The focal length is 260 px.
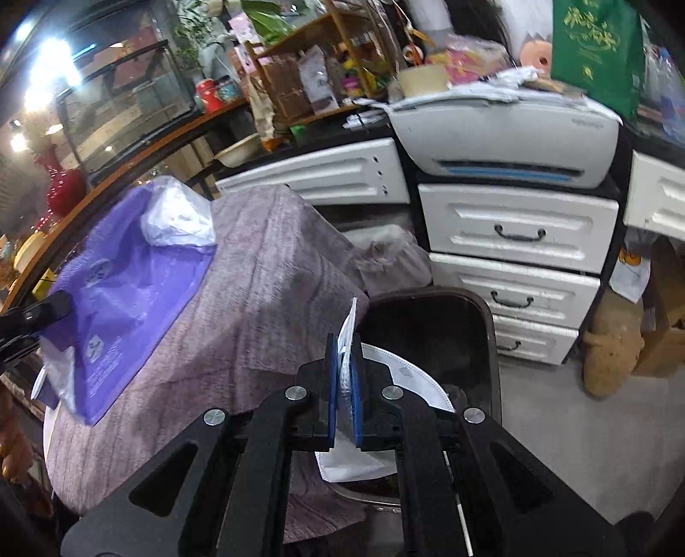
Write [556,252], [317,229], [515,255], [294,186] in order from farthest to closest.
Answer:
[294,186], [515,255], [556,252], [317,229]

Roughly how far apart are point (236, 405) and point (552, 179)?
0.530m

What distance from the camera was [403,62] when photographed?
57.8 centimetres

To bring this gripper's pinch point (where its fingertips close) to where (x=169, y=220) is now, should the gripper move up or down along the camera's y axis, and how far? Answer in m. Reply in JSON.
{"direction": "up", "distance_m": 0.068}

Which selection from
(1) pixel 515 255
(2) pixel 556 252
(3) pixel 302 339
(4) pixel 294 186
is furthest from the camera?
(4) pixel 294 186

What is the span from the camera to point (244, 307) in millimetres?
224

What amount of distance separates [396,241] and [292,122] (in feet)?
1.795

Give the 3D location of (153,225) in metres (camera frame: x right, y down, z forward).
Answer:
(-0.111, -0.030, 0.122)

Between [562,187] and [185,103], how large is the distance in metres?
1.429

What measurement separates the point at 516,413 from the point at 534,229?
54.6 cm

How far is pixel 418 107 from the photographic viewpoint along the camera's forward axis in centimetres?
36.3

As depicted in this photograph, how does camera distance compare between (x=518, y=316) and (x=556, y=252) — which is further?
(x=518, y=316)

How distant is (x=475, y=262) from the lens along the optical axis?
1.807 feet

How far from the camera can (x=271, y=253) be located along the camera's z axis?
0.925ft

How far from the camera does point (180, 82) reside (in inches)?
31.63

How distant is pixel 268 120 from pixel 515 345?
37.78 inches

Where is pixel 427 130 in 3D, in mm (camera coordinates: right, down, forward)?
(143, -250, 383)

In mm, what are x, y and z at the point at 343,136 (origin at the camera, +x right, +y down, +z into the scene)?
(-2, -311, 522)

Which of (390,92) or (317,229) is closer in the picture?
(317,229)

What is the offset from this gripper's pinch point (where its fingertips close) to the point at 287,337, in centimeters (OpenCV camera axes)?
(-4.9, 1.4, 8.6)

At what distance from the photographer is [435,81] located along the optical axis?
374 millimetres

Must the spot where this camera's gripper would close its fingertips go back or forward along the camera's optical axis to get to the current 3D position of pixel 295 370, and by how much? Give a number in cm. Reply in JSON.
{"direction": "forward", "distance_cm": 8.4}

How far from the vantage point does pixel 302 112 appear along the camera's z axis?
813mm

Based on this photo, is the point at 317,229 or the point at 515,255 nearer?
the point at 317,229

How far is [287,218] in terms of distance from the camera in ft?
1.105

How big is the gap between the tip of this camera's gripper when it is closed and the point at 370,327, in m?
0.306

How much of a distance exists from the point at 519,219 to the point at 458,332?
0.256 metres
